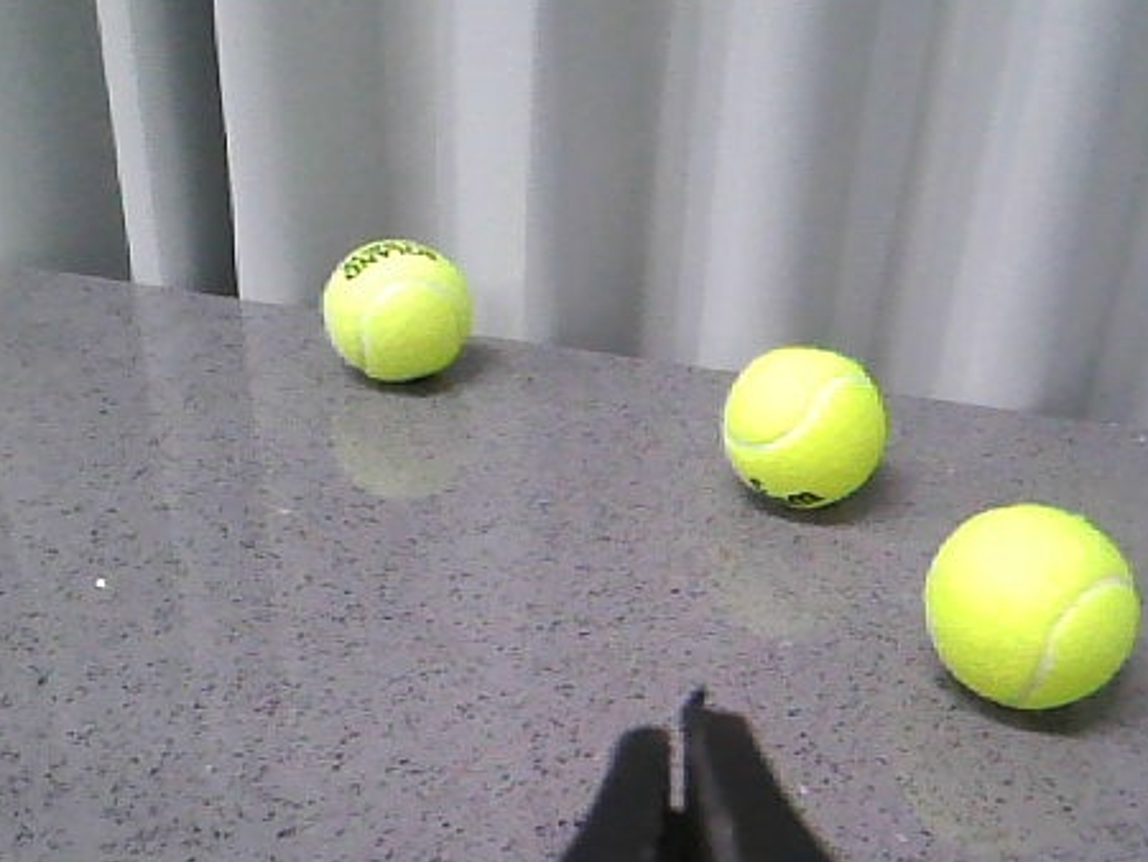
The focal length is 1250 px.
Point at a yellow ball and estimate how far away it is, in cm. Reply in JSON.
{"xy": [1031, 590], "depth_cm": 39.1}
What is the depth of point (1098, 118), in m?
0.574
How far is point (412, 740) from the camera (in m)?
0.386
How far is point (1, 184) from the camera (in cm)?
70.0
